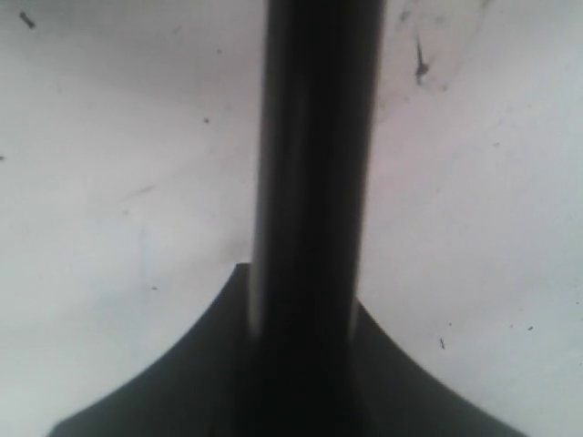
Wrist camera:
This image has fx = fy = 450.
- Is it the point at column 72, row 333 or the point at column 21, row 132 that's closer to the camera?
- the point at column 21, row 132
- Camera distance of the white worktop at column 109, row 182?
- 0.104 m
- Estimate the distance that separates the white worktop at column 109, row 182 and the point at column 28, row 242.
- 0.025 m
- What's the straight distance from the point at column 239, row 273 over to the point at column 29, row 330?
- 0.059 m
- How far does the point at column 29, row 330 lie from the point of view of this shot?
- 0.121 m
